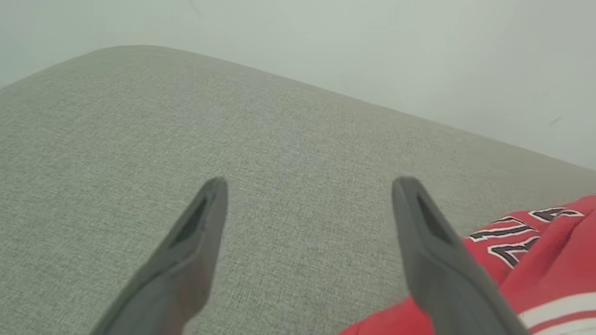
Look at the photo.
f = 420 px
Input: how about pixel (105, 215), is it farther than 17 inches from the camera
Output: Nope.
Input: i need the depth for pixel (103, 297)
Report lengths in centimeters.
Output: Around 20.3 centimeters.
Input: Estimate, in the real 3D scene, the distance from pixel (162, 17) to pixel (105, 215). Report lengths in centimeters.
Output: Around 50.4 centimeters.
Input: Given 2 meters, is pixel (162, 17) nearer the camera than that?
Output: Yep.
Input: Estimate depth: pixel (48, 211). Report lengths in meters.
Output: Around 0.241 meters.
